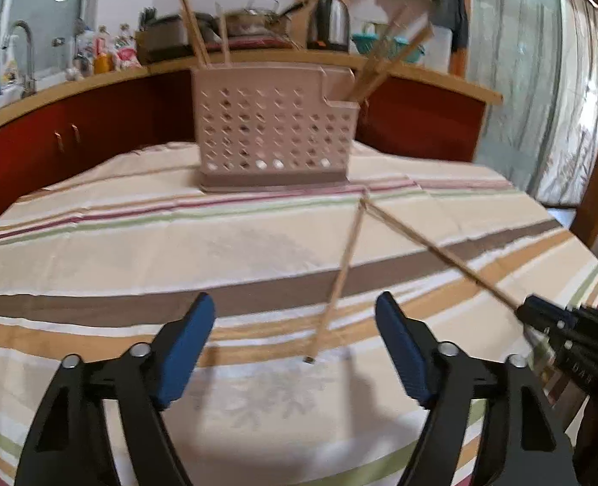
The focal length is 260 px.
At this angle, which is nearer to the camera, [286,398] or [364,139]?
[286,398]

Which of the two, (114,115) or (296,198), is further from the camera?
(114,115)

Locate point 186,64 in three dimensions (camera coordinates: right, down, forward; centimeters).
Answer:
(-36.7, -57.5, 65.6)

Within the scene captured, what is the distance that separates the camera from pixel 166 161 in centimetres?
39.7

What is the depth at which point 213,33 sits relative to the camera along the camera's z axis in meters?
0.786

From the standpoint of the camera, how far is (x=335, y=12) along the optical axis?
58.9cm

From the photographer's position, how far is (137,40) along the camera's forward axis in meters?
0.775

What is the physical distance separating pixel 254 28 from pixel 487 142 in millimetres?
1341

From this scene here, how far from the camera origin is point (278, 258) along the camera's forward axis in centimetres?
21.9

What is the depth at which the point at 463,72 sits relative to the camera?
2.744 ft

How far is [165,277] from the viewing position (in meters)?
0.190

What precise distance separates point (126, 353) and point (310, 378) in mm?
105

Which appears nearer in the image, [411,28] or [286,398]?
[286,398]

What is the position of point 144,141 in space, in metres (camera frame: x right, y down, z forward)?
(-0.576, -0.370, 0.807)

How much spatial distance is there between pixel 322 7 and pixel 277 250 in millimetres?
813

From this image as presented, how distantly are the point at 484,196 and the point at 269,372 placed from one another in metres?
0.419

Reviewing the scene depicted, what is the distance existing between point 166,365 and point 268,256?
157 millimetres

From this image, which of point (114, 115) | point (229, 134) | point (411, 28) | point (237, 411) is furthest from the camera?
point (411, 28)

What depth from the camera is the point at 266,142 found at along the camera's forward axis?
27.3cm

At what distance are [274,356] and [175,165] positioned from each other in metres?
0.346

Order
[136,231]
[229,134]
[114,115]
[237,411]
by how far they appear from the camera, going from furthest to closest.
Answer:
[114,115], [229,134], [136,231], [237,411]

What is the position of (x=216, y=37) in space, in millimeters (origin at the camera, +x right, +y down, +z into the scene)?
(-338, -833, 791)

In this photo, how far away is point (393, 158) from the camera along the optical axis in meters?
0.419
